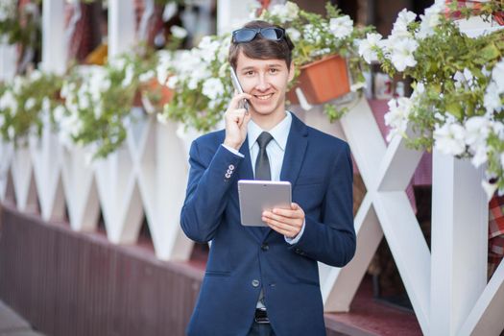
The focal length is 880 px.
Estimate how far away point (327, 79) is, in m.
3.33
